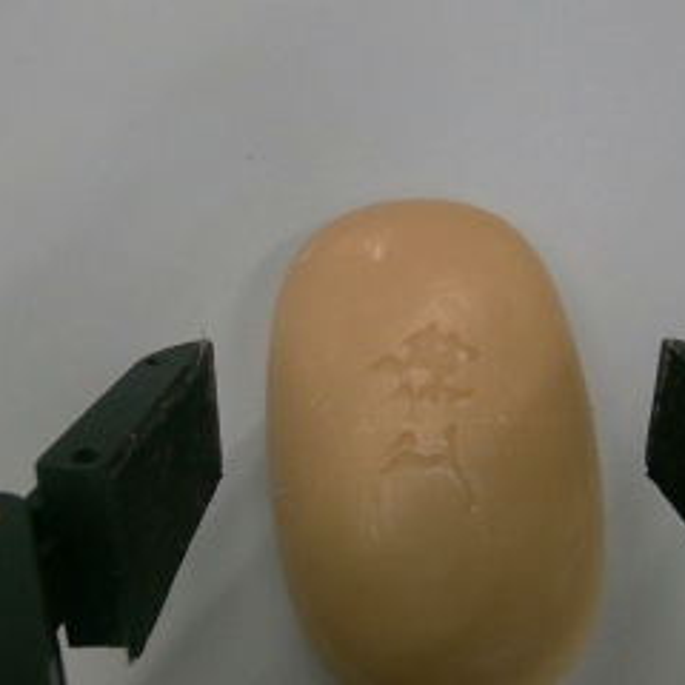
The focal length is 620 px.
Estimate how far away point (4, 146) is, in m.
0.152
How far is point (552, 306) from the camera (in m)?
0.117
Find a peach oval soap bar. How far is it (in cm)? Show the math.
Position in the image: (432, 435)
Edge pixels: (273, 457), (592, 432)
Size in pixels = √((592 − 273)² + (457 − 432)²) = 320 px
True size ≈ 5.7 cm
Distance = focal length × true size / size in pixels = 620 × 5.7 / 320 = 11.0 cm
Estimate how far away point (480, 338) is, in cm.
11.0
